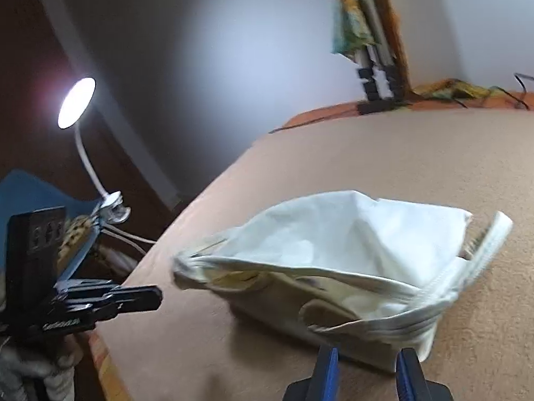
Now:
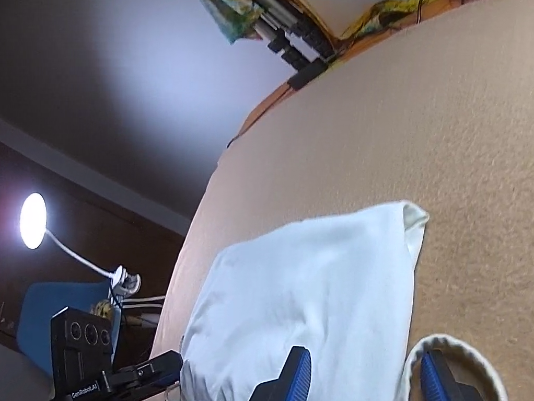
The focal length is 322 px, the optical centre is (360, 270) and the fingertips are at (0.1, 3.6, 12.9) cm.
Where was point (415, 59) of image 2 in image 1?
[474, 132]
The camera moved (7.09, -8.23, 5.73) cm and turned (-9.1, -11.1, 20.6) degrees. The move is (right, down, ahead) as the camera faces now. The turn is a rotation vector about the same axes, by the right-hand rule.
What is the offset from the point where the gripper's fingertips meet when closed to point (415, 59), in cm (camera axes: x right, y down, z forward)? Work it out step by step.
Match in image 1: (474, 132)
Lens distortion: noticeable, but triangulation still works here
Corrected for the turn = (474, 132) rotated by (9.1, 11.1, -20.6) degrees = (486, 1)
Shift in x = 486 - 415 = 71 px
Pixels from centre = 486 - 360 = 126 px
Depth = (focal length × move right - pixels from centre × move ahead) / shift = (322 × 7.09 - 126 × 5.73) / 71 = (2282.98 - 721.98) / 71 = 1561 / 71 = 22.0 cm
Right of the camera ≈ 4.5 cm
Down from the camera ≈ -17.2 cm
Offset = (right, down, depth) - fingertips = (4.5, -17.2, 22.0) - (0.1, 3.6, 12.9) = (4.4, -20.8, 9.1) cm
Between the fingers? no
